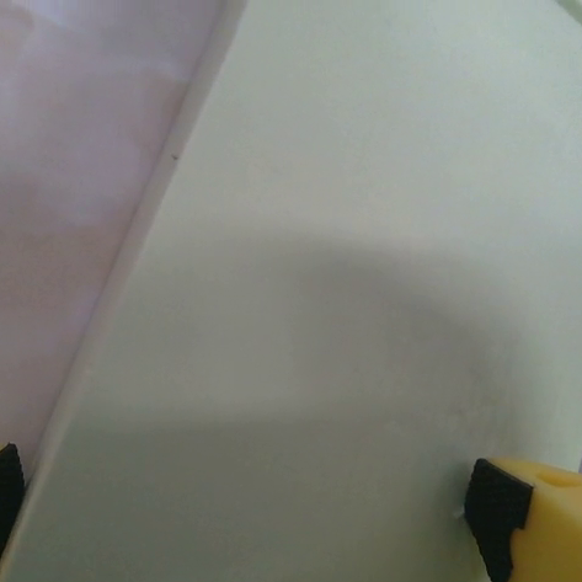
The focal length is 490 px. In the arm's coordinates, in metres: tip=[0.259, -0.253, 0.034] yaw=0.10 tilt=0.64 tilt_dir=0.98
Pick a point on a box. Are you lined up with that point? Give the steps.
Box: pixel (352, 283)
Going straight down, the gripper lands at: (247, 474)
Error right in the picture ≈ 0.024 m
Error up in the picture ≈ 0.039 m
Picture right, in the arm's axes = (cos(yaw), sin(yaw)) = (cos(0.10), sin(0.10)) = (0.995, 0.100)
Picture up, in the arm's axes = (-sin(yaw), cos(yaw)) = (-0.100, 0.995)
Move = error right × picture right + error up × picture up = 0.024 × (0.995, 0.100) + 0.039 × (-0.100, 0.995) = (0.020, 0.041) m
Target = tip + move = (0.259, -0.253) + (0.020, 0.041) = (0.279, -0.212) m
Distance to move = √(0.020² + 0.041²) = 0.046 m
Lined up (within 0.02 m)? 0.046 ≥ 0.02, so no
